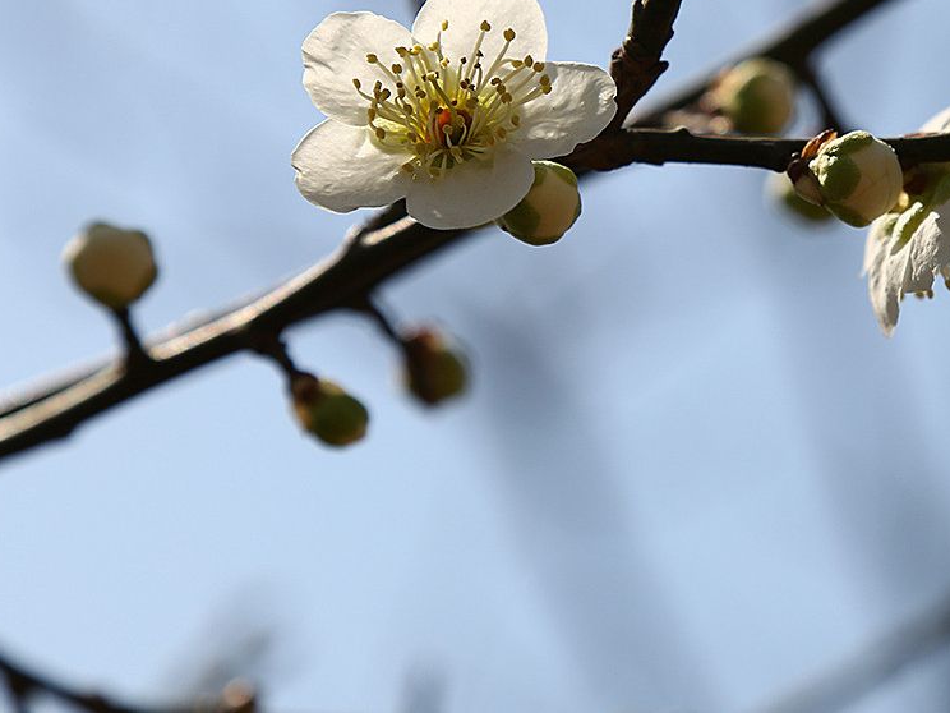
- the flower center at (x=450, y=101) rearward offset from the small round bud at (x=857, y=176) (mm): 24
- measured depth of the point at (x=540, y=150) (mm): 163
- depth to the white flower petal at (x=483, y=8) (mm): 175
- estimated depth of the point at (x=844, y=185) (mm): 155
